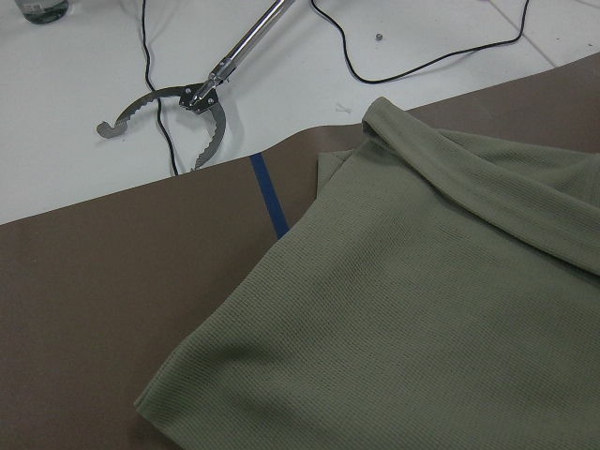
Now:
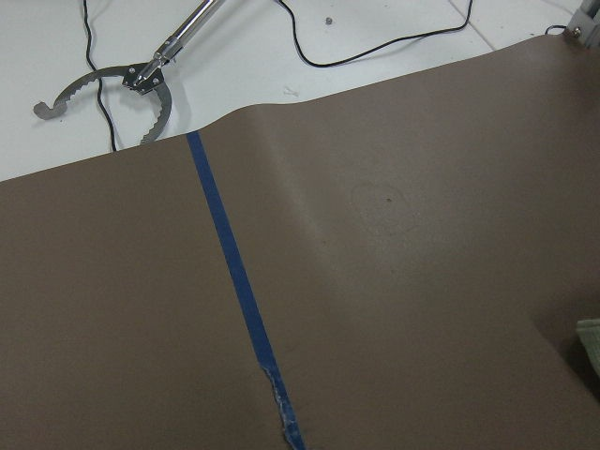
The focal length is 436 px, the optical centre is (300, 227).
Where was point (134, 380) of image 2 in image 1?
[205, 400]
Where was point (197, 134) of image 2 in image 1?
[260, 157]
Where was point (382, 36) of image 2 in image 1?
[433, 50]
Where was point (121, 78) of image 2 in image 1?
[178, 98]
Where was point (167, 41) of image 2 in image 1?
[221, 62]
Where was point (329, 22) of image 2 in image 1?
[379, 37]
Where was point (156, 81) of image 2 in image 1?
[210, 100]
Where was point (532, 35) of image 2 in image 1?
[591, 46]
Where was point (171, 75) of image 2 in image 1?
[225, 95]
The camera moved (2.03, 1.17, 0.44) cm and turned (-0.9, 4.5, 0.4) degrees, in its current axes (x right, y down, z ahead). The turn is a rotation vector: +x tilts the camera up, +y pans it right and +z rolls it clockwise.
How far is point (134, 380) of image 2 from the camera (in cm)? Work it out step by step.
Same point in image 1: (205, 400)
Lens distortion: small
Corrected for the turn = (205, 400) rotated by (0.9, -4.5, -0.4) degrees = (170, 396)
Shift in x = 170 - 134 = 36 px
Pixels from centre = 170 - 300 = -130 px
Depth = (focal length * move right - pixels from centre * move ahead) / shift = (436 * 2.03 - (-130) * 0.44) / 36 = (885.08 - (-57.2)) / 36 = 942.28 / 36 = 26.2 cm
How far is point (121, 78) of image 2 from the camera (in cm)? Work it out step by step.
Same point in image 1: (178, 98)
Lens distortion: small
Corrected for the turn = (178, 98) rotated by (0.9, -4.5, -0.4) degrees = (139, 88)
Shift in x = 139 - 121 = 18 px
Pixels from centre = 139 - 300 = -161 px
Depth = (focal length * move right - pixels from centre * move ahead) / shift = (436 * 2.03 - (-161) * 0.44) / 18 = (885.08 - (-70.84)) / 18 = 955.92 / 18 = 53.1 cm
